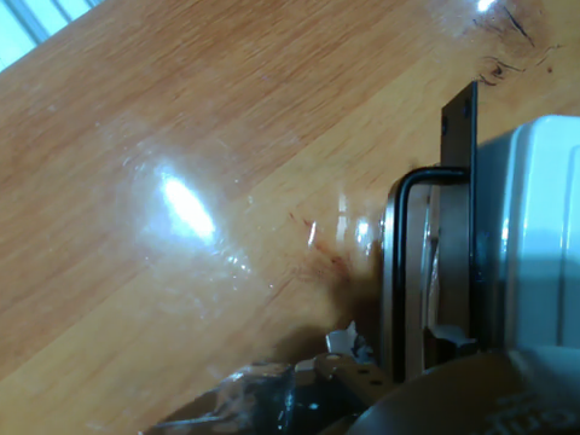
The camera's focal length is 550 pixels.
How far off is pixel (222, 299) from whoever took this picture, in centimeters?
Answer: 37.1 cm
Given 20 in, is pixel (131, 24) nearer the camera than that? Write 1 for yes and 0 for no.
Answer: 1
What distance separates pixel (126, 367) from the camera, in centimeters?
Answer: 36.2 cm
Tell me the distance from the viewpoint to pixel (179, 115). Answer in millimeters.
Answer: 378 mm
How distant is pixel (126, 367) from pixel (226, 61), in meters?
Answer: 0.219 m
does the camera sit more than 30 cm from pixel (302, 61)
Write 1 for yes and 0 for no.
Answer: 1
